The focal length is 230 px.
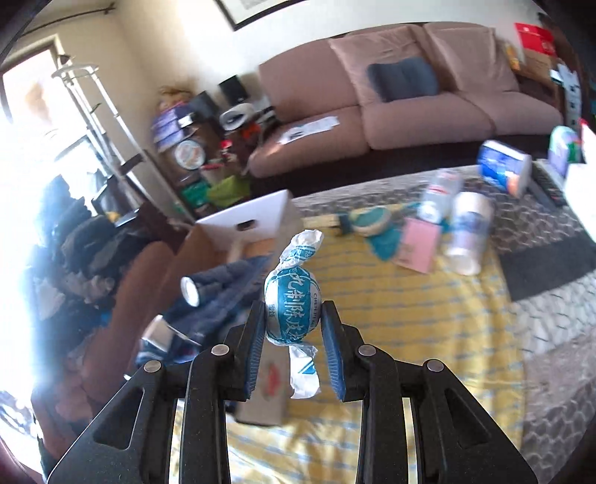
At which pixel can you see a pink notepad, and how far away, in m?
(419,248), 0.336 m

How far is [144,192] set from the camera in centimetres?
131.3

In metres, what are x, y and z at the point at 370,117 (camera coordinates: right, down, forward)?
(0.366, -0.616, 0.912)

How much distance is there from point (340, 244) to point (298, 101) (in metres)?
1.265

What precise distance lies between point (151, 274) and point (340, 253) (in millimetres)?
717

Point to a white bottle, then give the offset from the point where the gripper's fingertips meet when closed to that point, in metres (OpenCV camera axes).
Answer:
[468, 233], offset (0.255, -0.057, 0.132)

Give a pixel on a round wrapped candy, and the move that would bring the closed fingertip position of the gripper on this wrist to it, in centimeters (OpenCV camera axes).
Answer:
[291, 309], offset (-0.2, -0.6, -2.1)

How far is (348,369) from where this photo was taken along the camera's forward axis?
71 millimetres

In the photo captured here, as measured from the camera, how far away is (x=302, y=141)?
38.49 inches

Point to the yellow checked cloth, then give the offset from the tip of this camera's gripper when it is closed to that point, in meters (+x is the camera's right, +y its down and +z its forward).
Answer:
[402, 317], offset (0.153, 0.062, 0.155)

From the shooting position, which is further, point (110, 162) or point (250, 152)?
point (250, 152)

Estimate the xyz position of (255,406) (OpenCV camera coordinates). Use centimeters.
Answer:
(-4.0, 17.3, 20.3)

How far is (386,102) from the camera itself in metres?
0.952

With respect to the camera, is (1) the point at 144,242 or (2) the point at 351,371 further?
(1) the point at 144,242

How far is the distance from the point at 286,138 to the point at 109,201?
134.4 cm

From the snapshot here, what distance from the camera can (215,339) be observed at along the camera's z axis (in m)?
0.238

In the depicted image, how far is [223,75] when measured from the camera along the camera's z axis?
1364 millimetres

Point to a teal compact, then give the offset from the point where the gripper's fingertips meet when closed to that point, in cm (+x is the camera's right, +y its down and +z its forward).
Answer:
(369,220), offset (14.0, -8.6, 27.5)

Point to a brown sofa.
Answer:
(410,97)

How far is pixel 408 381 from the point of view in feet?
0.207

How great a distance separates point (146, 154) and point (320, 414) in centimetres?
131.1

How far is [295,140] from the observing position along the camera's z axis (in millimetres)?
998

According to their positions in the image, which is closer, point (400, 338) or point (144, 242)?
point (400, 338)
